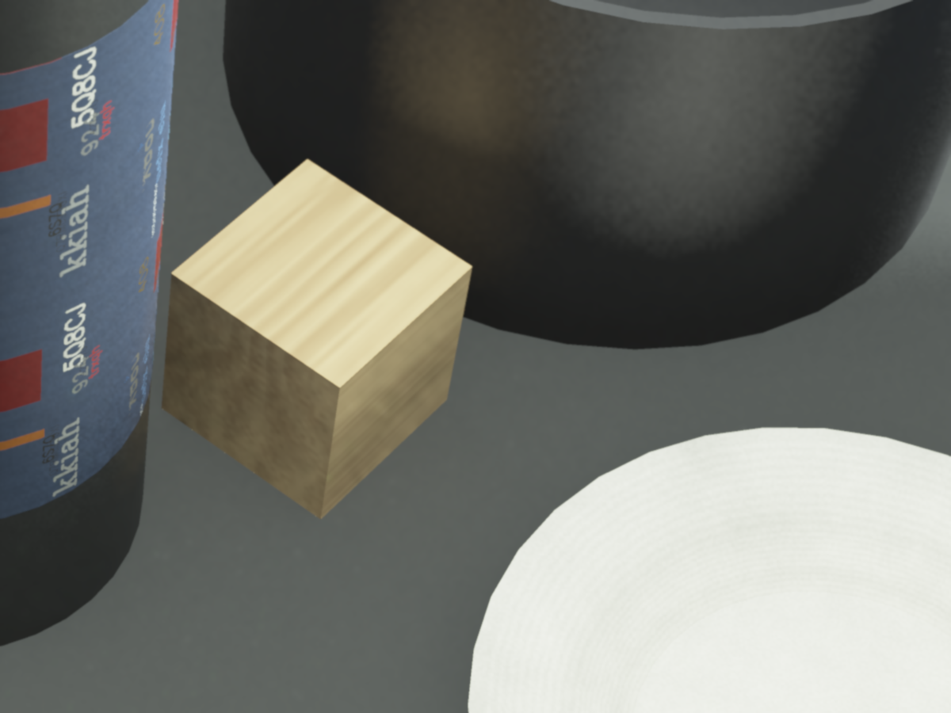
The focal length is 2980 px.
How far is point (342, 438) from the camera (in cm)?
56.7
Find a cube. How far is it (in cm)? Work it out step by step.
Position in the image: (312, 337)
Endpoints: (227, 453), (393, 215)
Size in pixels = sqrt((393 - 227)**2 + (453 - 215)**2) = 290 px
Physical size ~ 5.7 cm
Depth = focal length * physical size / size in pixels = 2980 * 5.7 / 290 = 58.6 cm
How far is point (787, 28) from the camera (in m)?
0.549
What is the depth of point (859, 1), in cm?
69.2
